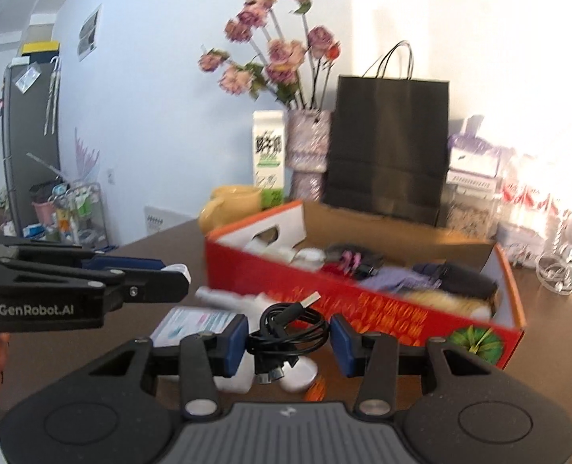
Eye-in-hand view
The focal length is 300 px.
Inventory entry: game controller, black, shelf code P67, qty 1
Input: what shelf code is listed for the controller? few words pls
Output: Shelf code P67
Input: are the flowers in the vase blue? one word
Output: No
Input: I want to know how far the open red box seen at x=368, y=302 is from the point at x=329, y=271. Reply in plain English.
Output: Just about 4.4 inches.
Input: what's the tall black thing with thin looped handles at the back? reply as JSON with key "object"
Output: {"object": "shopping bag"}
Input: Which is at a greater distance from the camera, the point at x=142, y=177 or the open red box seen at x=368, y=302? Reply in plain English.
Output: The point at x=142, y=177 is the more distant one.
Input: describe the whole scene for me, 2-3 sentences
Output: A brown table holds a red-sided box full of mixed items, with a black game controller in front and a black coil of cable by it. A black gripper part reaches in from the left. Pink flowers in a vase and various containers stand at the back against a pale wall.
